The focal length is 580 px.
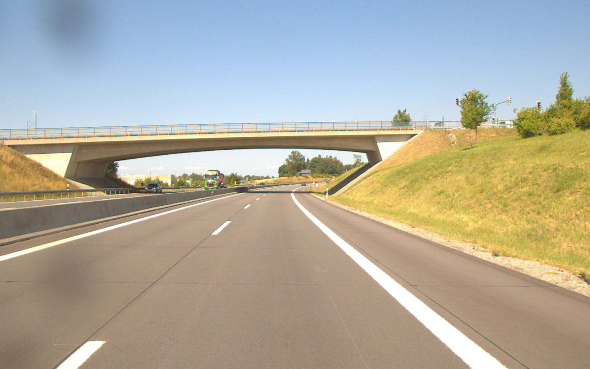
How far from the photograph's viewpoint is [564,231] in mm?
18082

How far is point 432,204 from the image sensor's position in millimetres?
34824

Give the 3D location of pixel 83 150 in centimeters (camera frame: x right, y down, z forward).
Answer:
(-2766, -416, 7552)

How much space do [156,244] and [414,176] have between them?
126 ft

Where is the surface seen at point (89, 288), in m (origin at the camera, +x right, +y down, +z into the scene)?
(-2.90, 1.40, 8.18)

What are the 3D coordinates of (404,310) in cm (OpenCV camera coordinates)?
(134, 147, 717)

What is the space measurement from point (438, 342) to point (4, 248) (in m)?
10.5

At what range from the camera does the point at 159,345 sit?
18.2 feet

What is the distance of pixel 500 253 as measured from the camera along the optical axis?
13.4 meters

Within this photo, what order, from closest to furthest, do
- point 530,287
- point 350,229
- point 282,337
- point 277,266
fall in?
point 282,337 → point 530,287 → point 277,266 → point 350,229

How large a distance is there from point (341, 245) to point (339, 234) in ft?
10.6

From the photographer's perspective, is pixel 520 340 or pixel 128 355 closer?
pixel 128 355

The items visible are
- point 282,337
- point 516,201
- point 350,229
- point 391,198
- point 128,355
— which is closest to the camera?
point 128,355

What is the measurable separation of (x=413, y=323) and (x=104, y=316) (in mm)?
3454

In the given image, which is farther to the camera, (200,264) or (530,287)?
(200,264)

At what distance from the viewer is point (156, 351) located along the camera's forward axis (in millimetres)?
5195

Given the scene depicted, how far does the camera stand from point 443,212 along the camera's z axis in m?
30.5

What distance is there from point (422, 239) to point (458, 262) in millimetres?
4771

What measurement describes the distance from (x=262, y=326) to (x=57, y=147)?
73.5 m

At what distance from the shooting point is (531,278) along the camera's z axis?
9.82 metres

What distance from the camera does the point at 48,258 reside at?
11292 millimetres

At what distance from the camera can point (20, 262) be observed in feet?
35.1

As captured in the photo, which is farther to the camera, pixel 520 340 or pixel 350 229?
pixel 350 229
